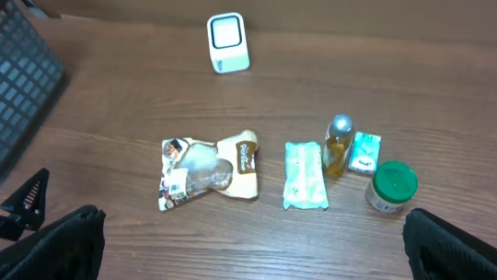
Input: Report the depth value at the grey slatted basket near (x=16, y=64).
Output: roughly 63.2 centimeters
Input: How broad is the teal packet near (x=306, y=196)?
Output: roughly 6.7 centimeters
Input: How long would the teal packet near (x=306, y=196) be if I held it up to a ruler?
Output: roughly 12.2 centimeters
